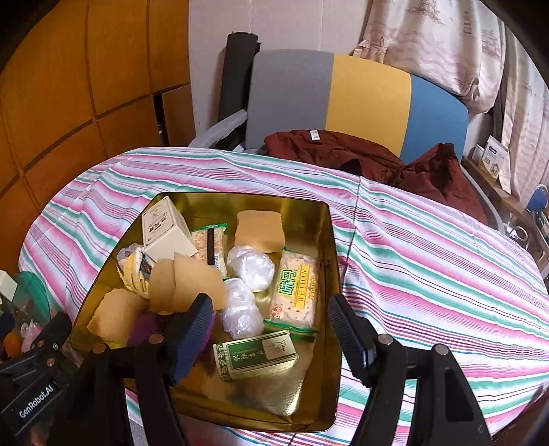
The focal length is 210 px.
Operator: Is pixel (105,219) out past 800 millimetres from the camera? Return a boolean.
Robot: false
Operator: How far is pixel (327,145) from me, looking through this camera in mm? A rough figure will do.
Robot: 790 millimetres
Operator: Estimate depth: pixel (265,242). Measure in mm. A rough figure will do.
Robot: 261 millimetres
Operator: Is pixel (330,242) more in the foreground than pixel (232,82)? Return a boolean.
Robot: true
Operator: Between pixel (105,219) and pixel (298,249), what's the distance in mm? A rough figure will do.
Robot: 386 millimetres
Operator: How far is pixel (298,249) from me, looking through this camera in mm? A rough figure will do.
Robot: 295 millimetres
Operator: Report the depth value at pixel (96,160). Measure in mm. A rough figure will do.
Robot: 607 millimetres
